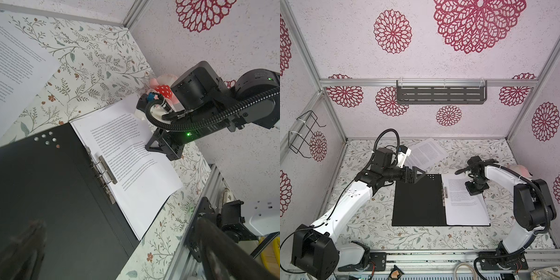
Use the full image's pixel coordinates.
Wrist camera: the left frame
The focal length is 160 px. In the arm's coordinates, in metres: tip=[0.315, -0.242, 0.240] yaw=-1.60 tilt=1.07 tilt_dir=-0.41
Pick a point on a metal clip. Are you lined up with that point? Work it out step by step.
Metal clip: pixel (107, 169)
Where the gripper would land, going straight down: (45, 229)
Offset right in the picture: about 0.100 m
Offset up in the picture: about 0.109 m
Picture right, in the arm's axes = (cos(yaw), sin(yaw)) = (cos(-1.60), sin(-1.60)) = (-0.029, -1.000)
Picture up, in the arm's axes = (-sin(yaw), cos(yaw)) = (1.000, -0.029)
Move = offset right * picture right + offset up * picture up = 0.100 * (-0.029, -1.000) + 0.109 * (1.000, -0.029) = (0.106, -0.103) m
Target = tip + move = (0.315, -0.242) + (0.106, -0.103) = (0.421, -0.345) m
Distance to move = sqrt(0.106^2 + (-0.103)^2) = 0.148 m
Lined up (within 0.02 m)? 0.148 >= 0.02, so no
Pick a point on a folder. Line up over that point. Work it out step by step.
Folder: pixel (10, 194)
Where the gripper would land, going straight down: (45, 229)
Offset right in the picture: about -0.064 m
Offset up in the picture: about 0.049 m
Picture right, in the arm's axes = (cos(yaw), sin(yaw)) = (cos(-1.60), sin(-1.60)) = (-0.029, -1.000)
Picture up, in the arm's axes = (-sin(yaw), cos(yaw)) = (1.000, -0.029)
Move = offset right * picture right + offset up * picture up = -0.064 * (-0.029, -1.000) + 0.049 * (1.000, -0.029) = (0.051, 0.063) m
Target = tip + move = (0.315, -0.242) + (0.051, 0.063) = (0.366, -0.179) m
Distance to move = sqrt(0.051^2 + 0.063^2) = 0.081 m
Lined up before the move (within 0.02 m)? 0.081 >= 0.02, so no
